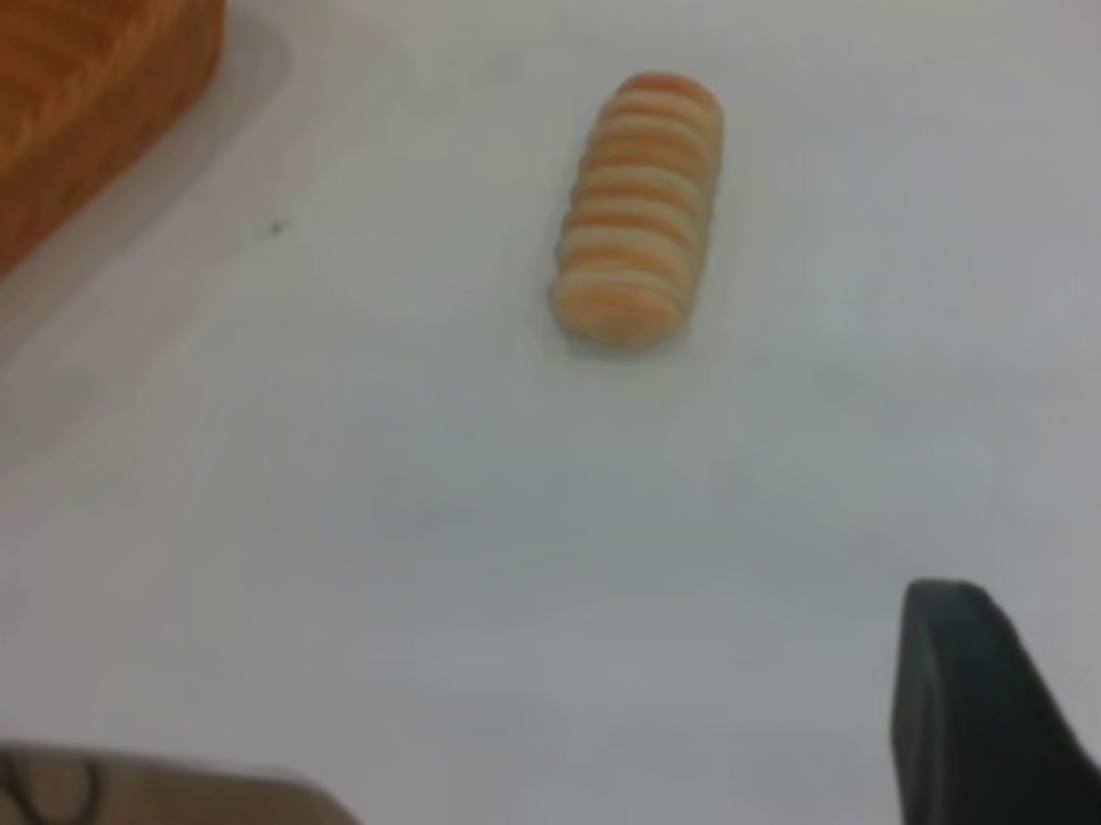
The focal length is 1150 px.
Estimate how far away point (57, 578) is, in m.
0.465
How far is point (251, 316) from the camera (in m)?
0.529
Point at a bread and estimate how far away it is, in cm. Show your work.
Location: (636, 227)
Opposite edges: (574, 194), (707, 225)
Span in pixels = √((707 − 574)² + (225 − 194)²) = 137 px
Physical span ≈ 6.1 cm
Depth = focal length × physical span / span in pixels = 1150 × 6.1 / 137 = 51.2 cm
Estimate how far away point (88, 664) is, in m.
0.446
